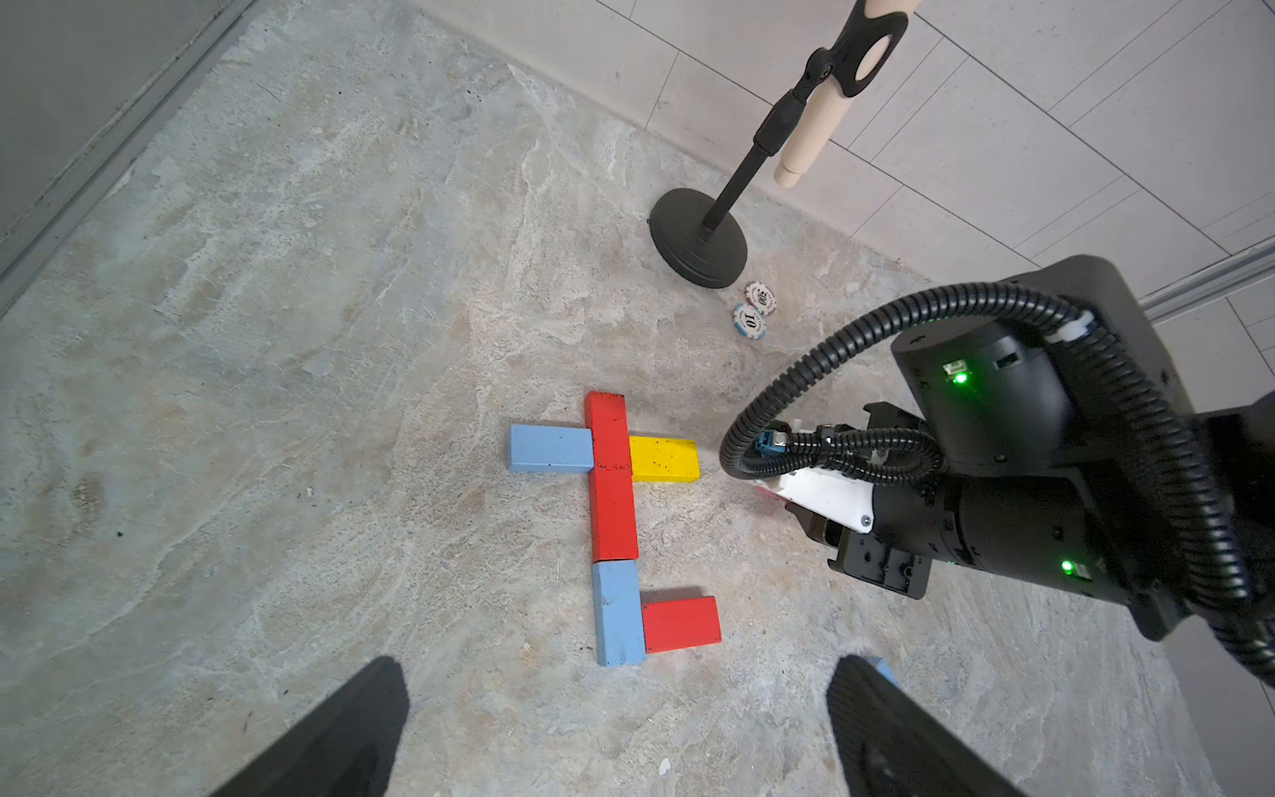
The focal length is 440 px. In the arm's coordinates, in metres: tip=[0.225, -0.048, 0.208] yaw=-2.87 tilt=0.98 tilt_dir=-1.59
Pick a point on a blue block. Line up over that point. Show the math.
Blue block: at (617, 599)
Spot straight below the gripper: (487, 656)
Error right in the image ≈ 0.078 m
Error up in the image ≈ 0.030 m
Image right, in the arm's axes = (cos(yaw), sin(yaw)) = (cos(-2.87), sin(-2.87)) = (-0.963, -0.268)
Image up, in the arm's axes = (-sin(yaw), cos(yaw)) = (0.268, -0.963)
Move = error right × image right + error up × image up = 0.078 × (-0.963, -0.268) + 0.030 × (0.268, -0.963) = (-0.067, -0.050) m
New position = tip + move = (0.225, -0.048) + (-0.067, -0.050) = (0.158, -0.098) m
Distance to move = √((-0.067)² + (-0.050)²) = 0.084 m
Lined up already (within 0.02 m)? 0.084 ≥ 0.02, so no
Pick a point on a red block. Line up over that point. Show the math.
Red block: at (679, 623)
Spot straight below the gripper: (487, 656)
Error right in the image ≈ 0.124 m
Error up in the image ≈ 0.017 m
Image right, in the arm's axes = (cos(yaw), sin(yaw)) = (cos(-2.87), sin(-2.87)) = (-0.963, -0.268)
Image up, in the arm's axes = (-sin(yaw), cos(yaw)) = (0.268, -0.963)
Move = error right × image right + error up × image up = 0.124 × (-0.963, -0.268) + 0.017 × (0.268, -0.963) = (-0.115, -0.050) m
New position = tip + move = (0.225, -0.048) + (-0.115, -0.050) = (0.110, -0.098) m
Distance to move = √((-0.115)² + (-0.050)²) = 0.125 m
Lined up already (within 0.02 m)? 0.125 ≥ 0.02, so no
